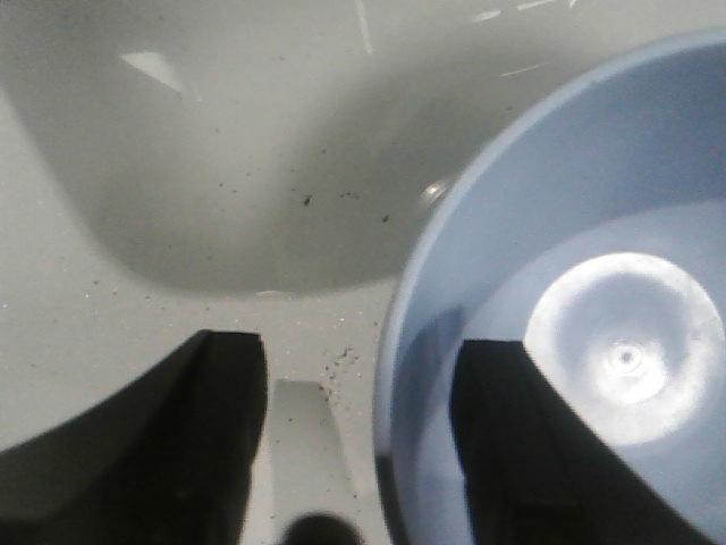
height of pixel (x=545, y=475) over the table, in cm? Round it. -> 8 cm.
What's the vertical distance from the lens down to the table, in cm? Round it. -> 16 cm.
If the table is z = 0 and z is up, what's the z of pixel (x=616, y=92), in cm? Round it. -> 5 cm.
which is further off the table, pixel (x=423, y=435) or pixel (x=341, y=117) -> Pixel (x=423, y=435).
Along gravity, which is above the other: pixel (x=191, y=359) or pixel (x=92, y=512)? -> Pixel (x=92, y=512).
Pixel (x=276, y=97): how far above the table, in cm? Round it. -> 0 cm.
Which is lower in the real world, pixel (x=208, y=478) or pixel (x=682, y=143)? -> Pixel (x=682, y=143).
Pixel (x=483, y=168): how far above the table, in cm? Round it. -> 6 cm.
